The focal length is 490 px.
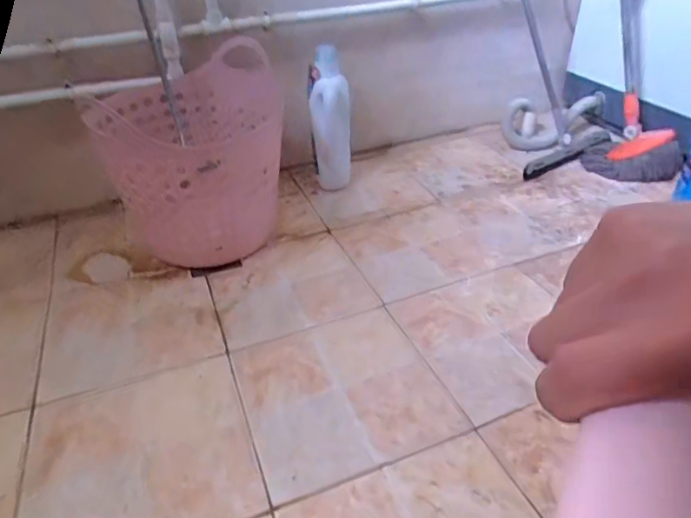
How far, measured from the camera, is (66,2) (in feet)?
3.109

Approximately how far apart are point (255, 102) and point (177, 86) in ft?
0.576

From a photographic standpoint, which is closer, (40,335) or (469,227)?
(40,335)

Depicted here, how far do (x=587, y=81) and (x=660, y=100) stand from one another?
26.4 cm

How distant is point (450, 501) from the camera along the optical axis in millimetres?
612

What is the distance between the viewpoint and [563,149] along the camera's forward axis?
1350 millimetres

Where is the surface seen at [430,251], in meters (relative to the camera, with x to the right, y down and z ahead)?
(0.184, -0.016, 1.058)

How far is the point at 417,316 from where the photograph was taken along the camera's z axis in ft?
2.950

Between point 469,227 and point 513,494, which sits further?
point 469,227

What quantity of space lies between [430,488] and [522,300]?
16.70 inches

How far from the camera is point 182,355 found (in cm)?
83.9

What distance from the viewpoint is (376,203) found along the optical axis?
1216 mm

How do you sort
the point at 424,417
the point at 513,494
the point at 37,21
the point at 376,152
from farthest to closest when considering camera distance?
1. the point at 376,152
2. the point at 37,21
3. the point at 424,417
4. the point at 513,494

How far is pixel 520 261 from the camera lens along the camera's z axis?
3.347ft

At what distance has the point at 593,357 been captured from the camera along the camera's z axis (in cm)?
14.8

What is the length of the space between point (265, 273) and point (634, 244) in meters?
0.891

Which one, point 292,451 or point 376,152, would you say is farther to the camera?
point 376,152

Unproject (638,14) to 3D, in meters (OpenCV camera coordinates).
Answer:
(0.666, -0.557, 1.116)

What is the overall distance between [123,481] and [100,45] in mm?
837

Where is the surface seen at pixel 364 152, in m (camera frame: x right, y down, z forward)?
(0.053, -0.297, 1.369)

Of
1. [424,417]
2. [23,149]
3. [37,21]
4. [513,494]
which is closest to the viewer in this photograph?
[513,494]

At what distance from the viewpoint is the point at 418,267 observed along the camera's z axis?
1.001 metres

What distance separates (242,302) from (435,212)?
0.534 meters
